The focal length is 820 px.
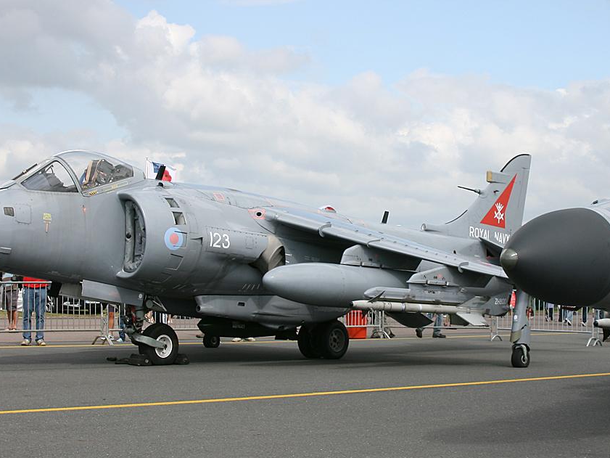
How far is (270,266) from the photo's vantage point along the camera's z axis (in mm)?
13668

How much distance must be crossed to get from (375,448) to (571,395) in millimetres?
4459

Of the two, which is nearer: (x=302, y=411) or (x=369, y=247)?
(x=302, y=411)

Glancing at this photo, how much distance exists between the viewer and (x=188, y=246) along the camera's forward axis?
12462mm

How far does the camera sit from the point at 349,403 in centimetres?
869

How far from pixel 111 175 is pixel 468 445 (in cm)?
807

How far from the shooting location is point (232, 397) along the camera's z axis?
9.04 meters

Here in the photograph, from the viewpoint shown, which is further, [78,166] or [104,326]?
[104,326]

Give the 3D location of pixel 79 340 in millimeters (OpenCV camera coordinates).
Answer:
(-5207, 2584, 19025)

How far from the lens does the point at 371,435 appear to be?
682 cm

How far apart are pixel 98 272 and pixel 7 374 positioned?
205cm

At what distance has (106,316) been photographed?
1800 cm

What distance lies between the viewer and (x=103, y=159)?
504 inches

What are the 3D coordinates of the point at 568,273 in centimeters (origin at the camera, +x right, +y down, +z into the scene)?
(186, 31, 574)

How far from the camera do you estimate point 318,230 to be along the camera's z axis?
13878mm

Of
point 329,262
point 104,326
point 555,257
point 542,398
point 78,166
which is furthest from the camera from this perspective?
point 104,326

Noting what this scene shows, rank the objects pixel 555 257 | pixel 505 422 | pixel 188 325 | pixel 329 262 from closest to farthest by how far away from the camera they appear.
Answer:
pixel 555 257 < pixel 505 422 < pixel 329 262 < pixel 188 325

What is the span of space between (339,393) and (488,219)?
935 cm

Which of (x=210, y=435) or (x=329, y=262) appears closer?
(x=210, y=435)

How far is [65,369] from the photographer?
38.9 ft

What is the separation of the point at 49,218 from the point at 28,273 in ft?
2.76

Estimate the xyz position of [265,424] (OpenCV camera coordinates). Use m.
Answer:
(-0.35, 1.73, 7.22)

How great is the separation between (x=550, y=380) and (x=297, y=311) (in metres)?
4.51
